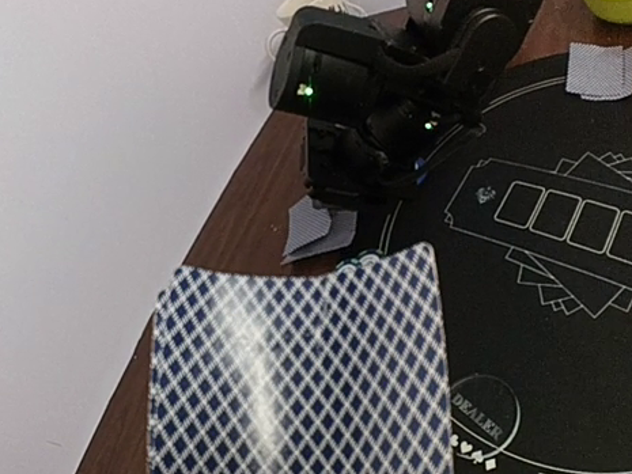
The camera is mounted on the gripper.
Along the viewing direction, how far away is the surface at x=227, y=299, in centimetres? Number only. 9.1
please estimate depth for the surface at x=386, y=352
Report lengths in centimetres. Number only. 8.1
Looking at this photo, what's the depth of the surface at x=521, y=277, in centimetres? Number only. 33.8
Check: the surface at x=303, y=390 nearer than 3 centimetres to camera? nope
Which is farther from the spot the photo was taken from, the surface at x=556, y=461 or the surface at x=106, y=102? surface at x=106, y=102
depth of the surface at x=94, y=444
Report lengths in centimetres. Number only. 50.2
